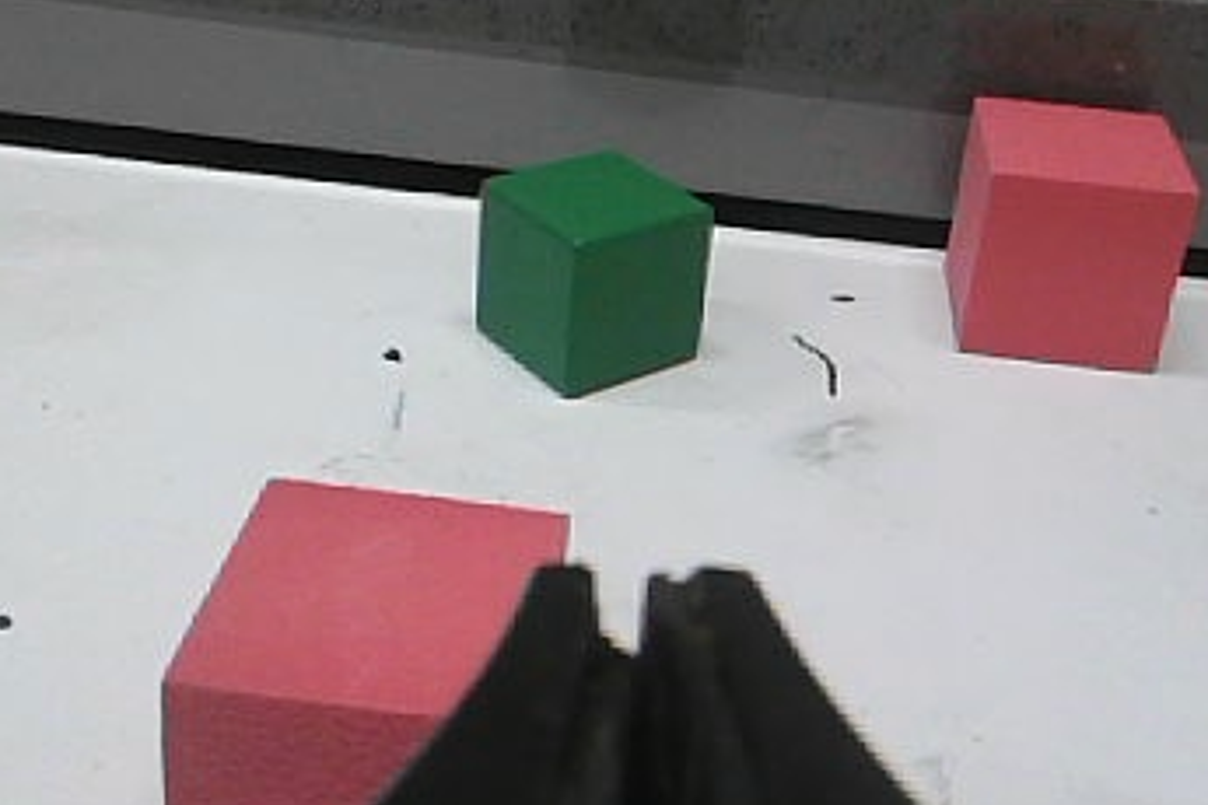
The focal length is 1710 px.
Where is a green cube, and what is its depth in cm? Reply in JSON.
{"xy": [593, 271], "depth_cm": 46.4}
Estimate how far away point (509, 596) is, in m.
0.297
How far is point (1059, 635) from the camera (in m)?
0.406
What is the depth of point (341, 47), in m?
0.578
